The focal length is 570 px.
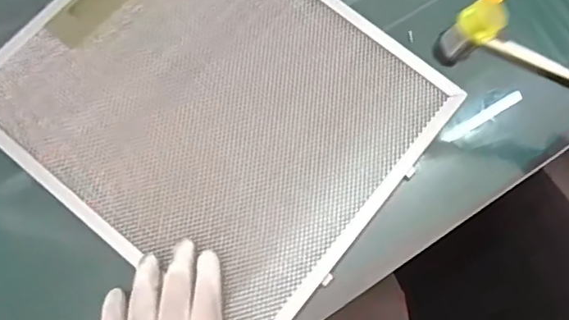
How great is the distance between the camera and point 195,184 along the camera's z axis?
481 mm

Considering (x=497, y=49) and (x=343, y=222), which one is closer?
(x=497, y=49)

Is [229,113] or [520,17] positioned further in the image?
[520,17]

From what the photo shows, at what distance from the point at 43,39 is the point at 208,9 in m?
0.139

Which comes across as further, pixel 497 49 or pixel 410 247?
pixel 410 247

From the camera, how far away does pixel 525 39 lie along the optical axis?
0.813m

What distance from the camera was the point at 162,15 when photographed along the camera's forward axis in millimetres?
521

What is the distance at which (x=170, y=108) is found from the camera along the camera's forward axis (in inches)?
19.54

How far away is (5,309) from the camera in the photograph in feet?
2.133

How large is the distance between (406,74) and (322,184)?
0.120 metres

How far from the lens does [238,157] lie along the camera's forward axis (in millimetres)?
486

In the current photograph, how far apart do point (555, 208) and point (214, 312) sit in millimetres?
404

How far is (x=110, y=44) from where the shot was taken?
1.696 feet

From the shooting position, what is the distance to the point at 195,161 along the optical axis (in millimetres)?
486

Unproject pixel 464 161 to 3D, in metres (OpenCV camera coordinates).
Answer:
(0.195, 0.001, 0.589)

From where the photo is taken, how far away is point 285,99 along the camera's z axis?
0.495m

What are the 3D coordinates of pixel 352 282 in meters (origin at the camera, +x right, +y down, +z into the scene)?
(0.058, 0.102, 0.472)

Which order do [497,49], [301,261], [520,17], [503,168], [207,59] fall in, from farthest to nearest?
[520,17] > [503,168] > [207,59] > [301,261] > [497,49]

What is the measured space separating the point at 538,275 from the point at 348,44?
0.321 m

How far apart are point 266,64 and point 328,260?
17.8cm

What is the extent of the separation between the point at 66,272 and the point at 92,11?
1.190ft

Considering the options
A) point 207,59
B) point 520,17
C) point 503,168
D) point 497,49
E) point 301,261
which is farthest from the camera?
point 520,17

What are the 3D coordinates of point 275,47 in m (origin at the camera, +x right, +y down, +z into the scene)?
(-0.006, -0.100, 0.504)
